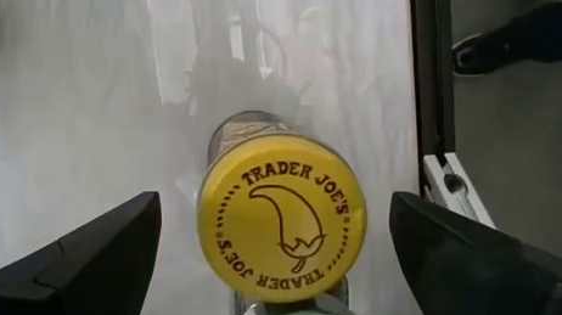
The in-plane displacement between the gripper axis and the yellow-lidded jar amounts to 0.0 cm right and 0.5 cm up.
